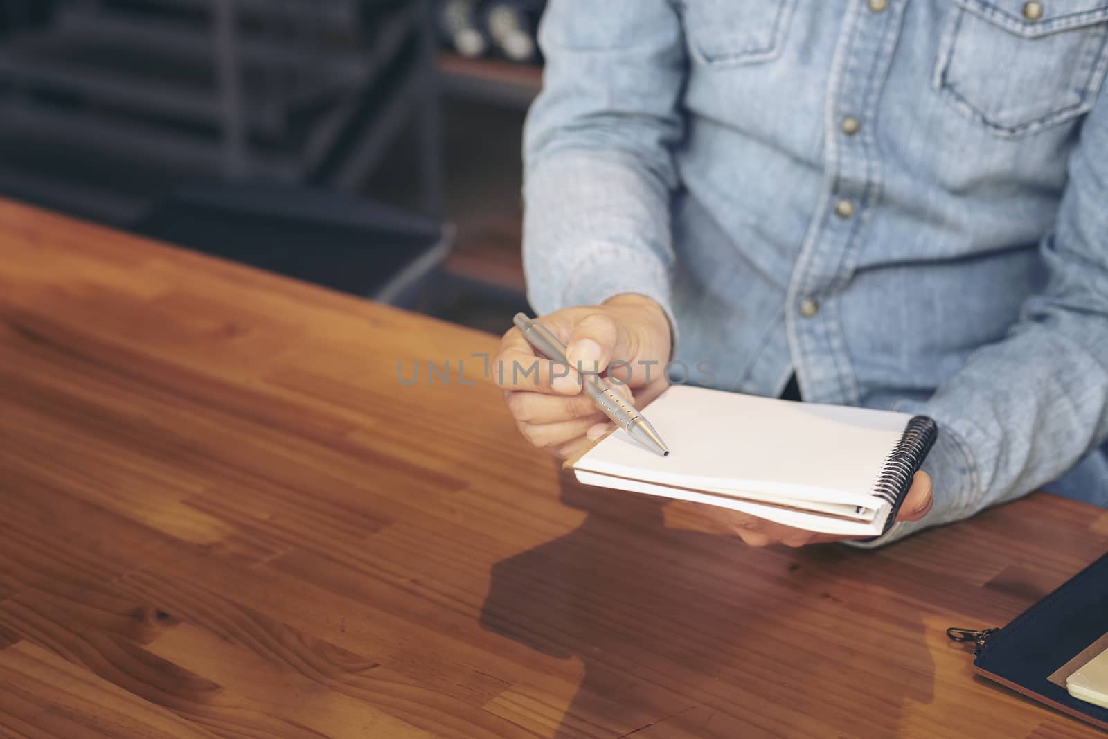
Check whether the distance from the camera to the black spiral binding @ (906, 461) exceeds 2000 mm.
no

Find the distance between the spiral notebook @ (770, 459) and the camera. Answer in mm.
971 mm

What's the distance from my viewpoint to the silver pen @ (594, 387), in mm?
1034 mm

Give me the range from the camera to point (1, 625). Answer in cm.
95 cm

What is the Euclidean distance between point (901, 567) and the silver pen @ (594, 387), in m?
0.21 m

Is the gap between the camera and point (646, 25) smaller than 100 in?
yes

